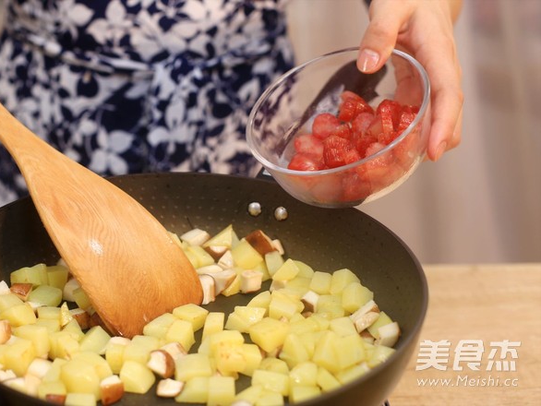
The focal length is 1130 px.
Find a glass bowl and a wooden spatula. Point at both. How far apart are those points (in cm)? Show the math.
Glass bowl: at (335, 157), depth: about 62.1 cm
Wooden spatula: at (85, 217), depth: about 65.1 cm
Difference in the image plane: about 14.4 cm
Depth difference = 65.1 - 62.1 = 3.0 cm
Total distance = sqrt(difference in the image plane^2 + depth difference^2) = sqrt(14.4^2 + 3.0^2) = 14.7 cm
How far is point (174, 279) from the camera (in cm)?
65.1
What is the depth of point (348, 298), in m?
0.645
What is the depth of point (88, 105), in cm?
79.0
